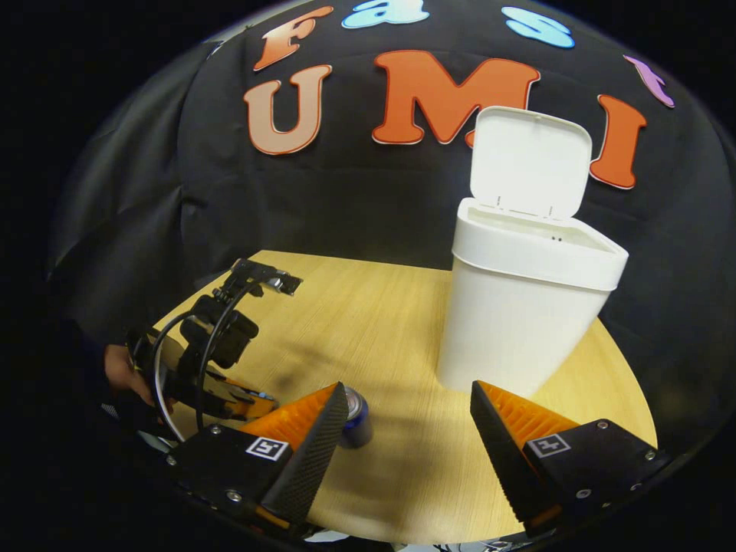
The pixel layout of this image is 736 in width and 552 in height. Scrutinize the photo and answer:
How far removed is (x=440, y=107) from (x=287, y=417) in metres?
0.56

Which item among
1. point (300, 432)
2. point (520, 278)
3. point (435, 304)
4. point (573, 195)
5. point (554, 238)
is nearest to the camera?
point (300, 432)

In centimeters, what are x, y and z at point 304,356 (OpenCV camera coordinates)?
(-10.8, 14.8, 37.7)

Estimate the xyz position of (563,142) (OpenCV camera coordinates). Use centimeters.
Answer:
(25.9, -22.1, 21.2)

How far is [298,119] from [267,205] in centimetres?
32.2

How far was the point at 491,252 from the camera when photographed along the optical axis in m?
0.19

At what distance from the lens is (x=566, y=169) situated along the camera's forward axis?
232 mm

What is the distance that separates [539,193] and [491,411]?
1.106 ft

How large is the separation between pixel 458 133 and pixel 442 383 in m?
0.52

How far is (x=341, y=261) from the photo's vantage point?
2.366 ft

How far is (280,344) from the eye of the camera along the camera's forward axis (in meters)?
0.41

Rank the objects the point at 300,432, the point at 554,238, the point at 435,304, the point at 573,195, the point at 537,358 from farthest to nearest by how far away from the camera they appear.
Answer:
the point at 435,304
the point at 554,238
the point at 573,195
the point at 537,358
the point at 300,432

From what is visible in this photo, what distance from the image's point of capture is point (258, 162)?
608 millimetres

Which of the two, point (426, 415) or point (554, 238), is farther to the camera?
point (554, 238)

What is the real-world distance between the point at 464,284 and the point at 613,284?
16.0cm

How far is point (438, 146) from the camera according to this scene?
43.5 cm

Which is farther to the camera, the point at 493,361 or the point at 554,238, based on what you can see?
the point at 554,238

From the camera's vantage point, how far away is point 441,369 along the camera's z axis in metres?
0.30

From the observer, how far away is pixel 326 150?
0.53 m

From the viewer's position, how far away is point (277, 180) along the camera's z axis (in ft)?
2.07

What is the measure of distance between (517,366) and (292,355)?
337mm

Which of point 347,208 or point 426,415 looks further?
point 347,208

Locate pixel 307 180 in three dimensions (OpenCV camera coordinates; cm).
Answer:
(-16.8, -28.7, 60.3)
